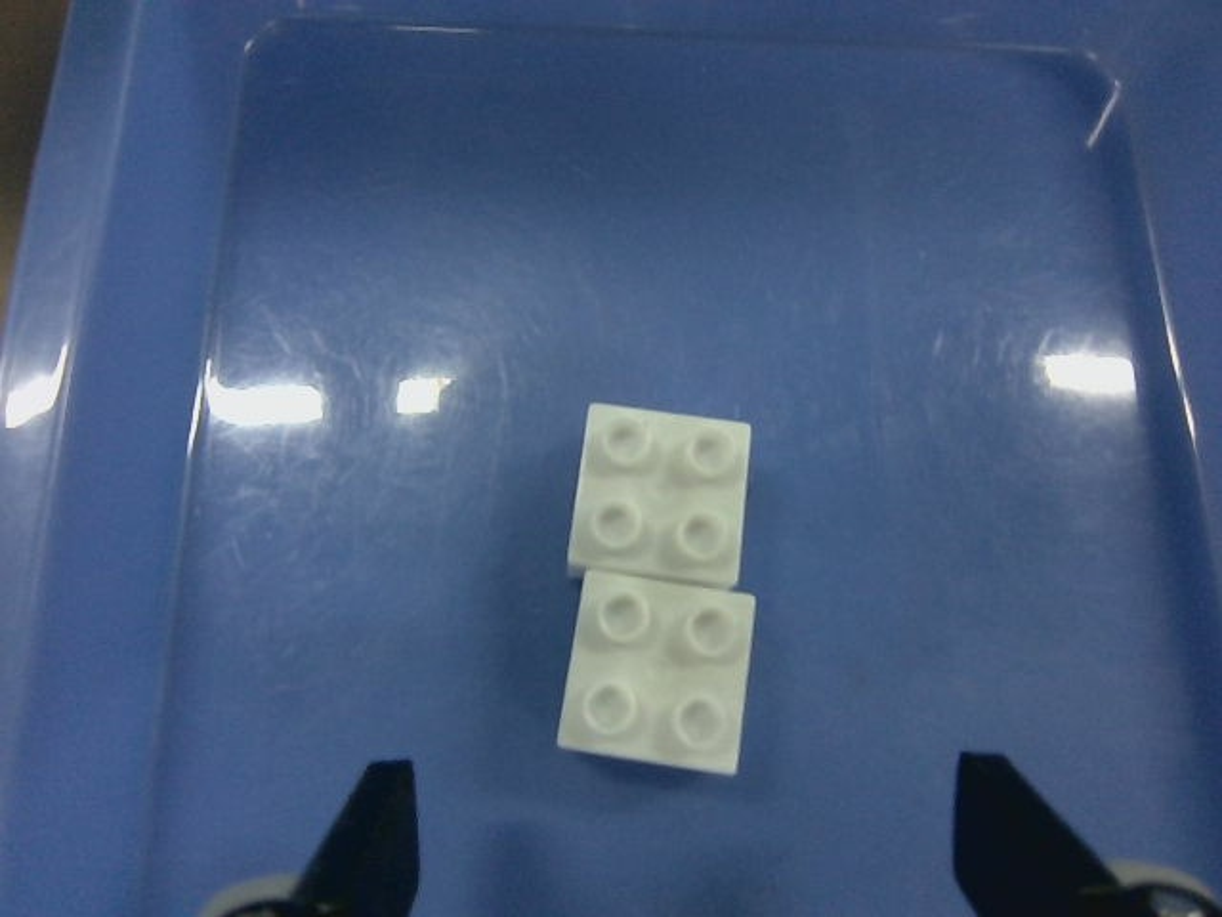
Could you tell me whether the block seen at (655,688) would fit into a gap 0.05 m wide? Yes.
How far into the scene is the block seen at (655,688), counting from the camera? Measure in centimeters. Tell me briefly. From the viewpoint of this photo, the block seen at (655,688) is 15.8 cm away.
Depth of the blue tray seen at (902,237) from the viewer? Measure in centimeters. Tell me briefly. The blue tray seen at (902,237) has a depth from the camera of 20.7 cm.
